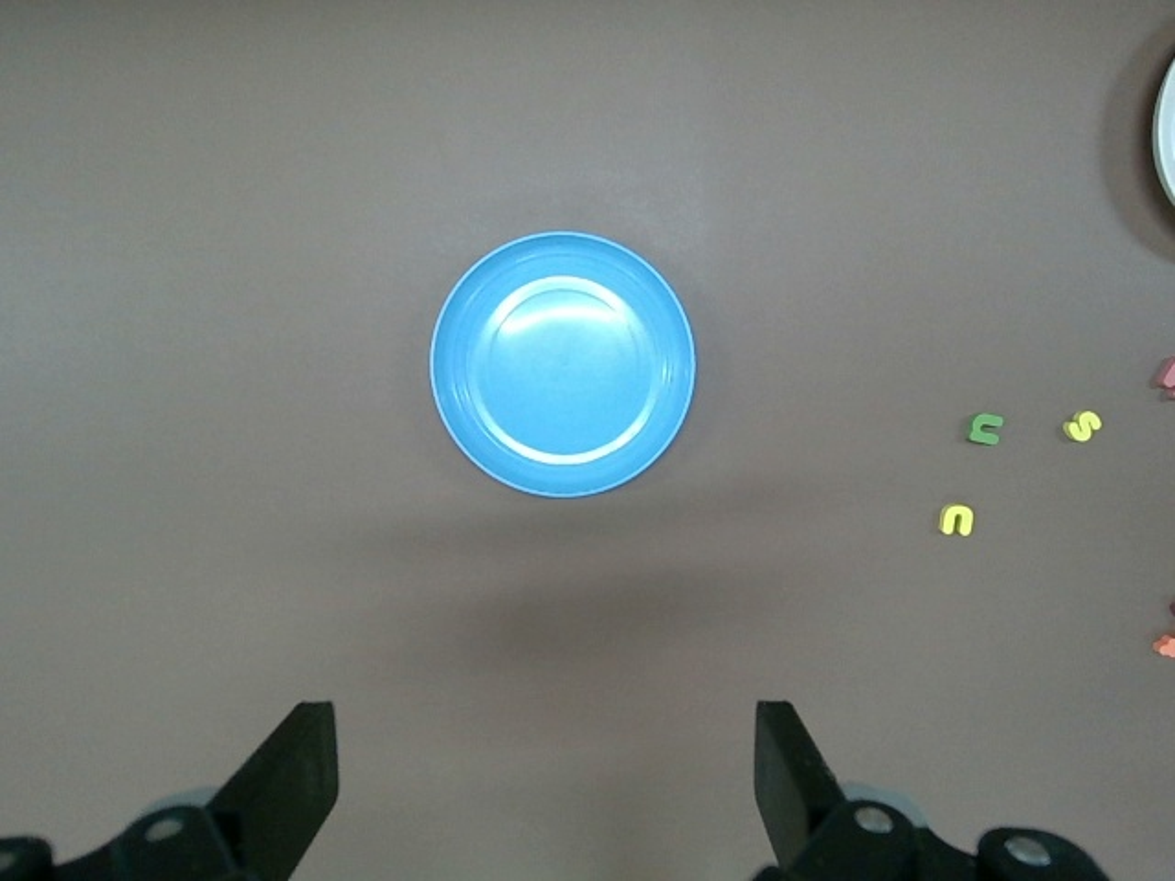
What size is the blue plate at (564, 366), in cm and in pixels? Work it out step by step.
Real span ≈ 19.9 cm
Opposite edges: (468, 271), (656, 459)
Apparent span = √((656 − 468)² + (459 − 271)²) = 266 px
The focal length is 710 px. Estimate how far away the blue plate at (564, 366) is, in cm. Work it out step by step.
Depth = focal length × real span ÷ apparent span = 710 × 19.9 ÷ 266 = 53.1 cm
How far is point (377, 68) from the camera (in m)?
0.523
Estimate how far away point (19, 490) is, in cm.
56.0
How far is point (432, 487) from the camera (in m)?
0.565
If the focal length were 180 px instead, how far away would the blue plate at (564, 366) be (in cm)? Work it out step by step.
Depth = focal length × real span ÷ apparent span = 180 × 19.9 ÷ 266 = 13.5 cm
